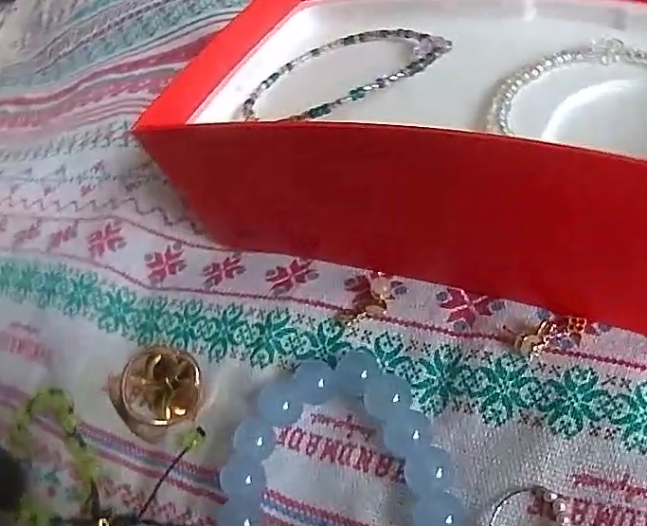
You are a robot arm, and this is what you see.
Straight-line distance, the surface at <300, 338> to the red box at <503, 220>: 0.068 meters.
The surface at <322, 427> sits 0.143 meters from the camera.
The camera is separated from the surface at <240, 353> by 0.168 meters.
Of the surface at <122, 378> and the surface at <271, 516>, the one in front from the camera's view is the surface at <271, 516>.
The image puts the red box at <503, 220> at a depth of 0.122 meters.
